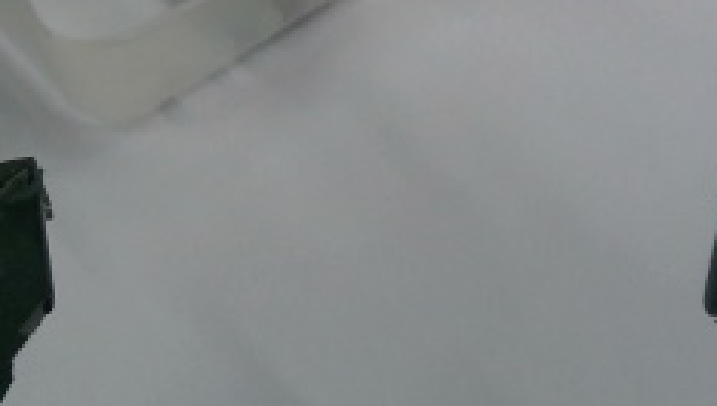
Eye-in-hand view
(1) What's the z-distance of the container at x=130, y=35 from the camera? A rough figure will do. Reply in plain English.
Solution: Close to 21cm.
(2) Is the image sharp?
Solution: No, it looks soft and a bit blurry.
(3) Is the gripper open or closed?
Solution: Open
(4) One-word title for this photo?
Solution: Gripper
(5) I need to know: is the spot at x=170, y=103 nearer the camera than the spot at x=155, y=324 is?
Solution: nope
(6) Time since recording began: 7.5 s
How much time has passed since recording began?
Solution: 7.5 s
